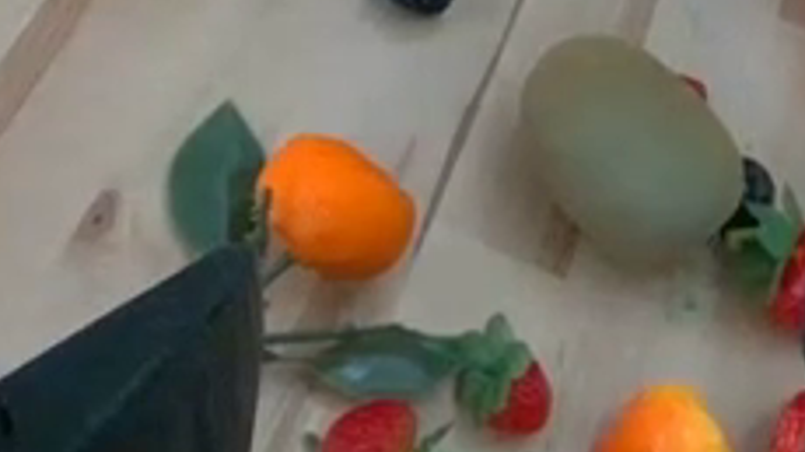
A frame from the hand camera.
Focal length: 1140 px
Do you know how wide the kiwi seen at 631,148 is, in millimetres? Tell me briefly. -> 71 mm wide.
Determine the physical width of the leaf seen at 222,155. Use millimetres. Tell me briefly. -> roughly 34 mm
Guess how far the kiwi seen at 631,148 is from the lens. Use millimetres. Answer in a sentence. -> The depth is 318 mm.
